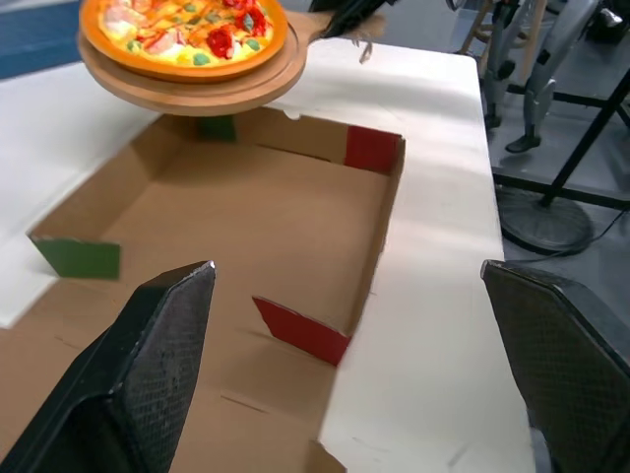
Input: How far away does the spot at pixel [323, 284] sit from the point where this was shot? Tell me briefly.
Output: The depth is 28.6 cm.
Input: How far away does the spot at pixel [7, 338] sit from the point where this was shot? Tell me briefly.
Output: The depth is 24.3 cm.
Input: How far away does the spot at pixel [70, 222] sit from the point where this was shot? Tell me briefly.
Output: The depth is 27.3 cm.
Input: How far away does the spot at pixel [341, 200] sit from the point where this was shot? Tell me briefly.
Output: The depth is 35.3 cm.
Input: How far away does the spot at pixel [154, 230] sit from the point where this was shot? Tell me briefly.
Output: The depth is 30.7 cm.
